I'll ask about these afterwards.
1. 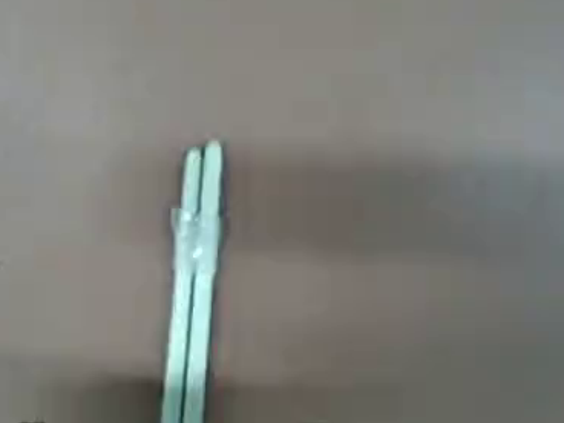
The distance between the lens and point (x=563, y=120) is 196 mm.
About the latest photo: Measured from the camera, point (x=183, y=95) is 182 mm away.
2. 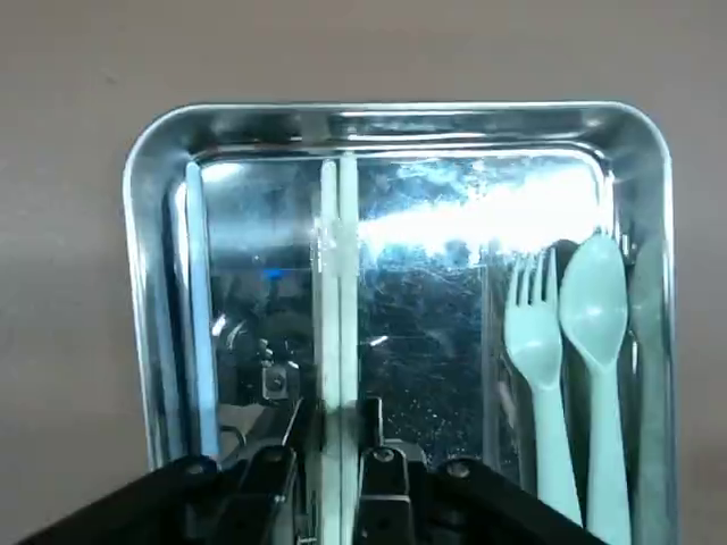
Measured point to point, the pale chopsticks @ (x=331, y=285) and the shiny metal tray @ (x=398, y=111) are 69 mm apart.
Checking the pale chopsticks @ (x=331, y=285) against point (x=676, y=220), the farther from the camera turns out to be point (x=676, y=220).
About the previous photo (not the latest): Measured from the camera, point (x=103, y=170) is 181 mm away.
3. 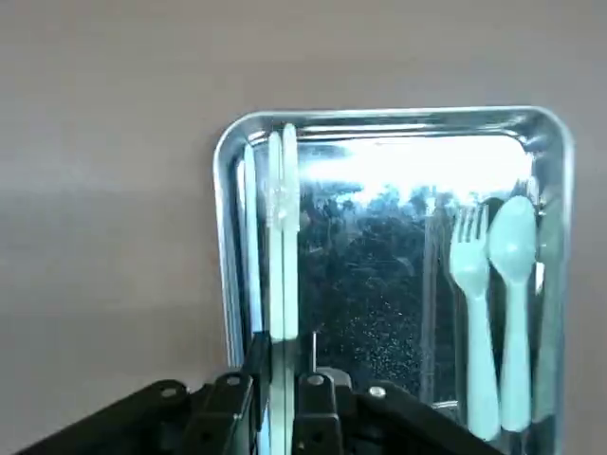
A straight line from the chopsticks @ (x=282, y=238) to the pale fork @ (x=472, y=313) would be 146 mm long.
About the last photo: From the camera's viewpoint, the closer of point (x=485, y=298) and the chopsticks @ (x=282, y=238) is the chopsticks @ (x=282, y=238).
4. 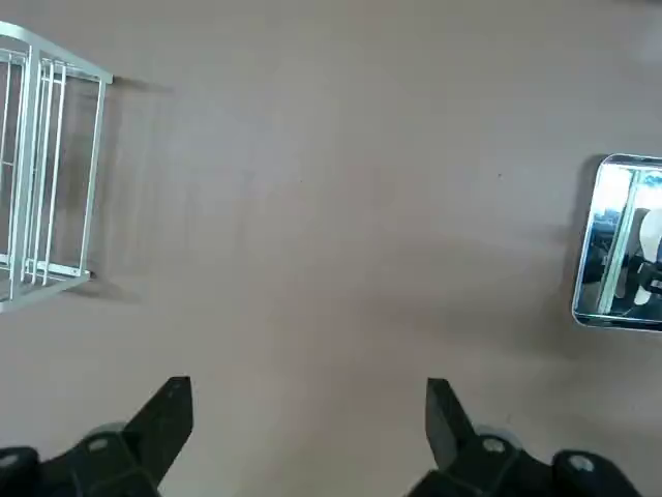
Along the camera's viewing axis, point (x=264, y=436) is 666 mm out.
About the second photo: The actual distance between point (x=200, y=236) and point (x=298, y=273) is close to 39 mm.
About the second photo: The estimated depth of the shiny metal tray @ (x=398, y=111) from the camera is 163 mm.
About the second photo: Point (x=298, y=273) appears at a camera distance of 173 mm.
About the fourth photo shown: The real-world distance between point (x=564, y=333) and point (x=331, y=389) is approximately 386 mm.
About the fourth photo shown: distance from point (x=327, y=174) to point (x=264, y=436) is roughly 441 mm
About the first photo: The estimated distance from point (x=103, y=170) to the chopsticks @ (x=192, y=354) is 65 mm.
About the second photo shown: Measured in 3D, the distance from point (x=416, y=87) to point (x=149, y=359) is 145 mm.
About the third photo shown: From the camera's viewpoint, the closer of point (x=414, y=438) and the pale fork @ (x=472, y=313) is point (x=414, y=438).
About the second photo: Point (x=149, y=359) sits 150 mm from the camera.
